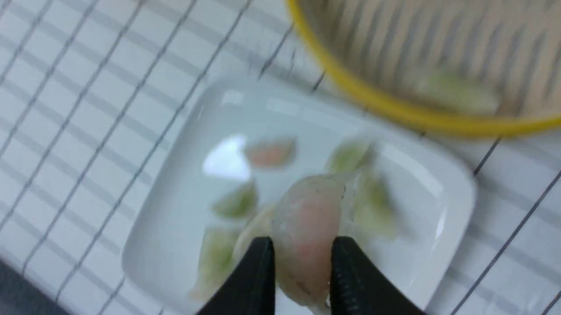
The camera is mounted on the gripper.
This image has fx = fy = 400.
What distance separates the pinkish dumpling seen at (x=307, y=214) from the camera?
Around 125 millimeters.
depth from camera for the white plate seen at (x=175, y=210)
It's about 353 millimeters away.
Depth to the spot at pixel (x=130, y=280), please.
About 345 millimeters.
Is the spot at pixel (x=65, y=156) nearer to the camera than the spot at pixel (x=486, y=38), or the other way round?
Should be the spot at pixel (x=486, y=38).
Guess how far the spot at pixel (x=541, y=31) is from the lens.
Maybe 276 millimeters.
From where this photo was taken, how far away is the spot at pixel (x=397, y=23)?
Roughly 309 millimeters.
Depth reading at the spot at pixel (x=260, y=219)?
Roughly 324 millimeters.
Tell me if the spot at pixel (x=379, y=63) is nearer to the camera than 700 millimeters.
yes
